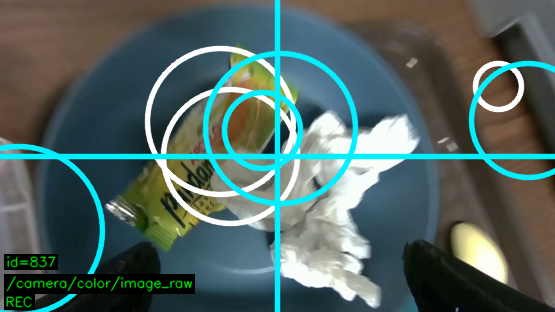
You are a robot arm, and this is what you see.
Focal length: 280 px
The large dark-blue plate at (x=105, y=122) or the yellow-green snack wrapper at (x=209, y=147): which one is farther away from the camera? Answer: the yellow-green snack wrapper
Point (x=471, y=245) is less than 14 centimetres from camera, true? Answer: no
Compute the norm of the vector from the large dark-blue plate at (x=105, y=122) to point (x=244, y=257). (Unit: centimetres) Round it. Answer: about 11 centimetres
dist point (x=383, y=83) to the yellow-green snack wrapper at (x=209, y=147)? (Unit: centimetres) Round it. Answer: about 12 centimetres
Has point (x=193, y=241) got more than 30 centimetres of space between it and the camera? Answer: no
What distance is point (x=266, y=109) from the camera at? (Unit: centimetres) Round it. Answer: about 18 centimetres
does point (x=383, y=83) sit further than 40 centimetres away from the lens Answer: no
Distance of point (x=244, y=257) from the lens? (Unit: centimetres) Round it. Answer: about 18 centimetres
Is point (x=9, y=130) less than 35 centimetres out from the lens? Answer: yes
